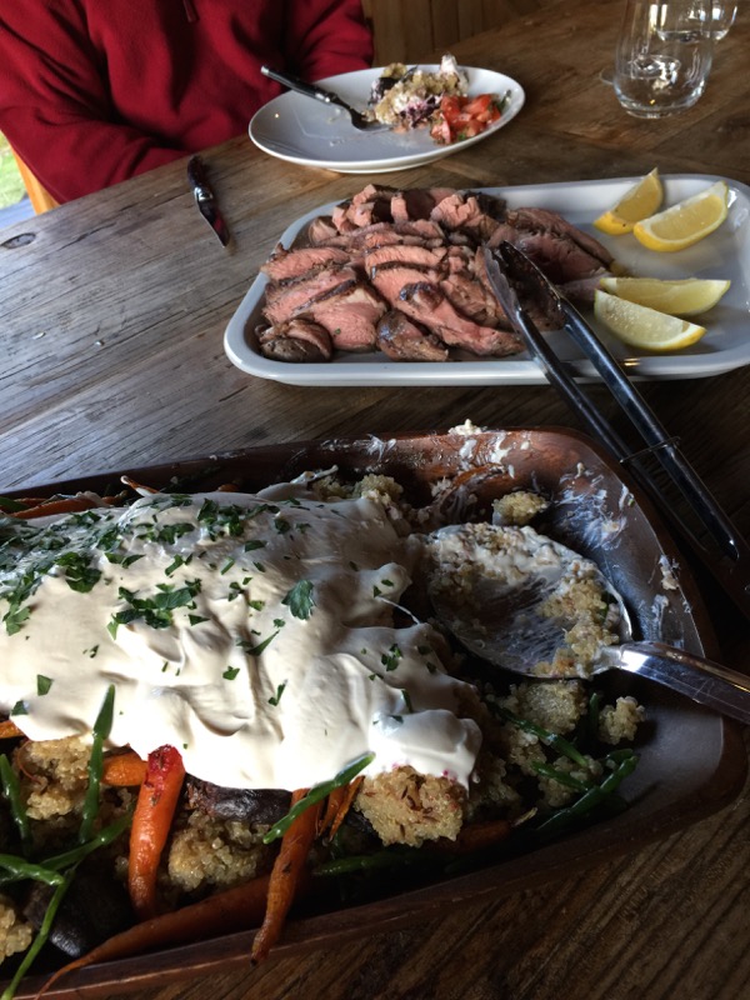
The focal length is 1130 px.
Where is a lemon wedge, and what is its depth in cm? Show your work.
Position in the image: (669, 293)
Endpoints: (599, 286), (724, 294)
Span in the image = sqrt((724 - 599)^2 + (294 - 286)^2) = 125 px
Real span: about 8.4 cm
Distance = focal length * real span / span in the image = 1130 * 8.4 / 125 = 75.9 cm
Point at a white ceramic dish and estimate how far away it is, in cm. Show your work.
Position in the image: (363, 148)
Endpoints: (250, 138), (523, 105)
Span in the image = sqrt((523 - 250)^2 + (138 - 105)^2) = 275 px
Real span: about 26.3 cm
Distance = focal length * real span / span in the image = 1130 * 26.3 / 275 = 108.1 cm
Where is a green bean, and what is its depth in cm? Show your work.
Position in the image: (96, 765)
Endpoints: (84, 843), (110, 684)
Span in the image = sqrt((110 - 84)^2 + (843 - 684)^2) = 161 px
Real span: about 7.2 cm
Distance = focal length * real span / span in the image = 1130 * 7.2 / 161 = 50.5 cm
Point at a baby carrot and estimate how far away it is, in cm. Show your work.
Position in the image: (286, 876)
Endpoints: (256, 964), (305, 790)
Span in the image = sqrt((305 - 256)^2 + (964 - 790)^2) = 181 px
Real span: about 7.6 cm
Distance = focal length * real span / span in the image = 1130 * 7.6 / 181 = 47.4 cm
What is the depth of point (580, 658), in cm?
53.6
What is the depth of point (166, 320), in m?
0.869
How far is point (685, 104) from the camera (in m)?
1.032
